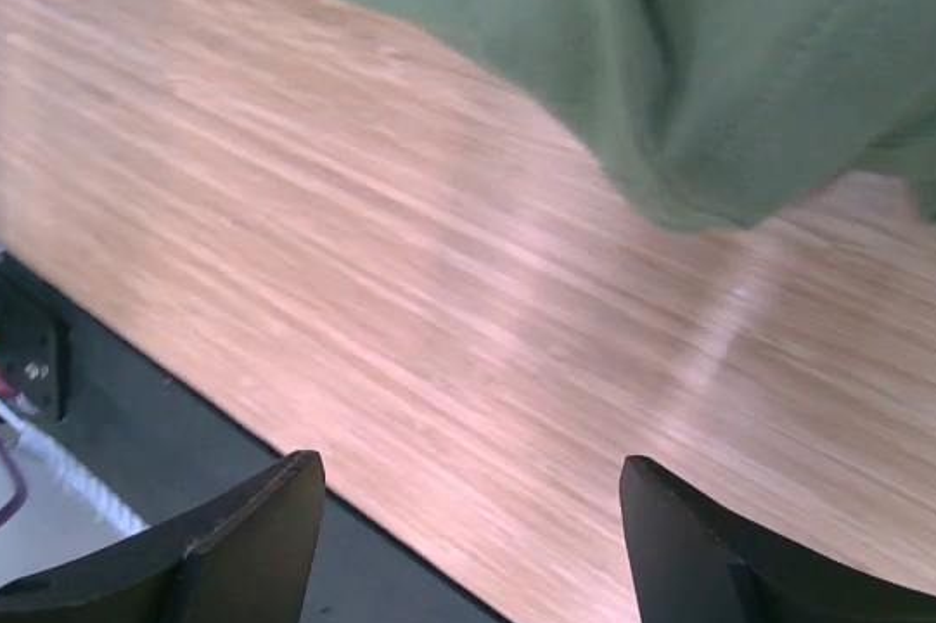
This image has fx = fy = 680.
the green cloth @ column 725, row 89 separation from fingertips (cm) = 8.8
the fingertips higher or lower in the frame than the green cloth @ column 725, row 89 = lower
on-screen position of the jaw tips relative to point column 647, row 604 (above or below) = above
